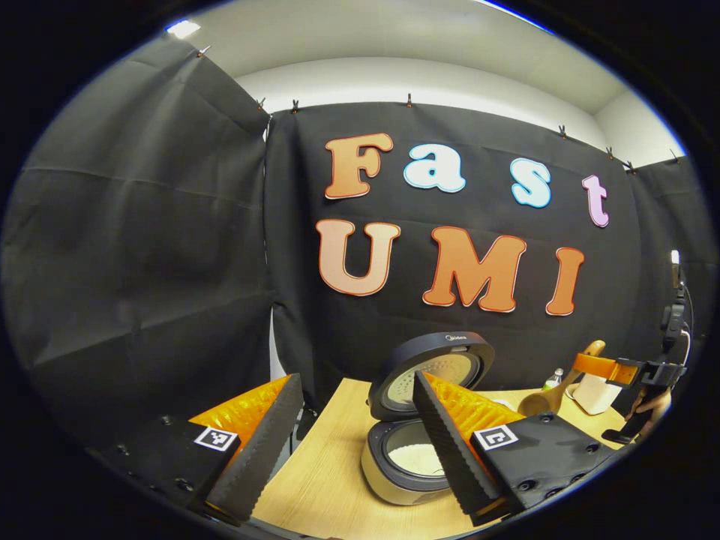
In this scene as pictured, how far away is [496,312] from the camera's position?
31.27 inches

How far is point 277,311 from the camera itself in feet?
3.337

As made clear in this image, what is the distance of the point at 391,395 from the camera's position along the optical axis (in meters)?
0.396

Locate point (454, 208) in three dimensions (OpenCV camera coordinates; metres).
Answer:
(0.351, -0.262, 0.819)

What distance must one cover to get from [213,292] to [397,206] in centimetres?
73.4

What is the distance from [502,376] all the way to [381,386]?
0.771 m

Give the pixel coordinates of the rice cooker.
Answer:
(398, 464)

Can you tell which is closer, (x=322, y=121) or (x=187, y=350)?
(x=187, y=350)

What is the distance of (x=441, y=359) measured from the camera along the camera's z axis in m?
0.371

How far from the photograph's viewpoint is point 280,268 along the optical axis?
3.243 ft

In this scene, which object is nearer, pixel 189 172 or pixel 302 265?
pixel 189 172

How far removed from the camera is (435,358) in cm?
36.6

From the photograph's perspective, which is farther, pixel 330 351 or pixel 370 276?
pixel 330 351

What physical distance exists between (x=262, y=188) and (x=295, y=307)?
24.82 inches

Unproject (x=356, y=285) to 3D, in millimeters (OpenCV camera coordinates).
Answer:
(-13, 68, 931)

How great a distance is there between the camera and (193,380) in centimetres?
52.8

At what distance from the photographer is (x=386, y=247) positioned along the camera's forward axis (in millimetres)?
880

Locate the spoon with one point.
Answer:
[548,397]

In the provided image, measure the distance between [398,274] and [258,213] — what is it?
0.651 meters
